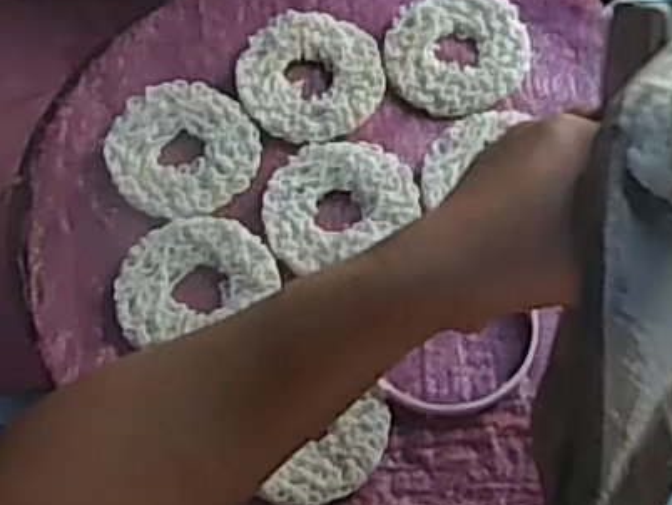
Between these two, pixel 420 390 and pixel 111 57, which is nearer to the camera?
pixel 420 390

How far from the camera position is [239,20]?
22.88 inches

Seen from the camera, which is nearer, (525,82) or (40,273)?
(40,273)

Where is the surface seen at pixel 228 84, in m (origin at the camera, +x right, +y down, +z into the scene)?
(-0.059, -0.092, 0.560)

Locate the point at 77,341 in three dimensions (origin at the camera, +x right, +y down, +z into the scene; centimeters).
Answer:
(-12.6, 4.4, 49.4)

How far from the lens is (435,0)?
58.3 cm

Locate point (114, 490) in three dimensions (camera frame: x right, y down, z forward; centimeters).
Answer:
(-7.3, 7.9, 33.4)

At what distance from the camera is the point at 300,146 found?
545mm

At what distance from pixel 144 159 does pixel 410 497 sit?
221 millimetres

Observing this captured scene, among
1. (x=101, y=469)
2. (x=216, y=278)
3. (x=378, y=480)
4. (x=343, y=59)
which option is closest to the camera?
(x=101, y=469)

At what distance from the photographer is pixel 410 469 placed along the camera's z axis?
0.476 meters

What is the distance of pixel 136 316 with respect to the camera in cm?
49.7

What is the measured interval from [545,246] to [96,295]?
259 mm

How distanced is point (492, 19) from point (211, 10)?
0.159 m

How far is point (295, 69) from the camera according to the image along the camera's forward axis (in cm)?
56.8

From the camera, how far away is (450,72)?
0.567 m

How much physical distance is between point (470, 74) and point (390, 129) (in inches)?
2.17

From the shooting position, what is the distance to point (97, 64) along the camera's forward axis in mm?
561

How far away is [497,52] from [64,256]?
260 millimetres

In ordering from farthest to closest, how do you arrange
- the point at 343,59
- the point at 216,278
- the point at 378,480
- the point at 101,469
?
the point at 343,59 → the point at 216,278 → the point at 378,480 → the point at 101,469

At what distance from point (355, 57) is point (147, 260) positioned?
16.5cm

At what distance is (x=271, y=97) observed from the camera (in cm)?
55.7

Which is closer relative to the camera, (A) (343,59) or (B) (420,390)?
(B) (420,390)
